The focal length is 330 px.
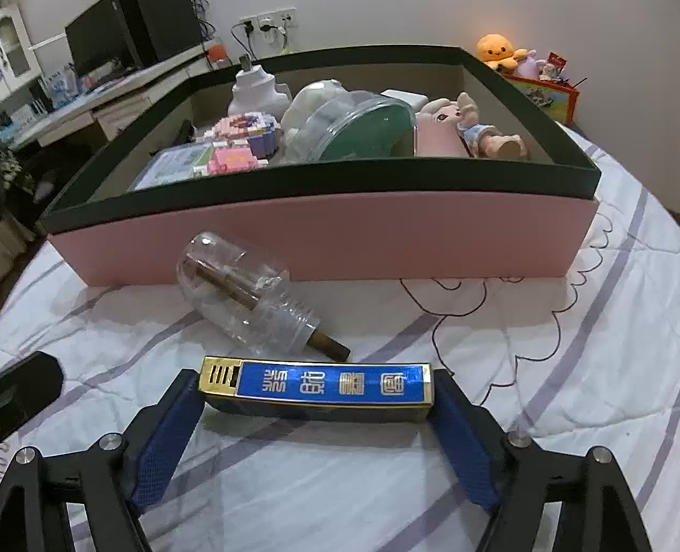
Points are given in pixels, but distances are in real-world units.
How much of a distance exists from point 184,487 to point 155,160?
0.196 meters

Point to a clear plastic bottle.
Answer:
(242, 296)

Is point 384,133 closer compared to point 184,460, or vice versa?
point 184,460

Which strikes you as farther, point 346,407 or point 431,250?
point 431,250

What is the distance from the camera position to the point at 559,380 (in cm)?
10.3

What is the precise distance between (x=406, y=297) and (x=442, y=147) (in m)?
0.071

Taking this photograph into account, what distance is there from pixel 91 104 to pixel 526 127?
1359 mm

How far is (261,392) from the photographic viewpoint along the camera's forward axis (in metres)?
0.098

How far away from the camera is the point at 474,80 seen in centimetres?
22.5

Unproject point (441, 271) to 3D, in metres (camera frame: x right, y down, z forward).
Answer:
(0.045, -0.002, 0.140)

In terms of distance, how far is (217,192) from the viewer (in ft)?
0.384

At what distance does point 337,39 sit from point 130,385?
1.370m

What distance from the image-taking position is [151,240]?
0.135 m

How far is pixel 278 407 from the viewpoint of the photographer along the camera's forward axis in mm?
99

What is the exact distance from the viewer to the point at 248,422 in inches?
4.28

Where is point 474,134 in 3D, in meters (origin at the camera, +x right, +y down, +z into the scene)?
(0.072, -0.074, 0.152)

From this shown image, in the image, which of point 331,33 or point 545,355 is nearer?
point 545,355

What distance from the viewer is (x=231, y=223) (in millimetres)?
126
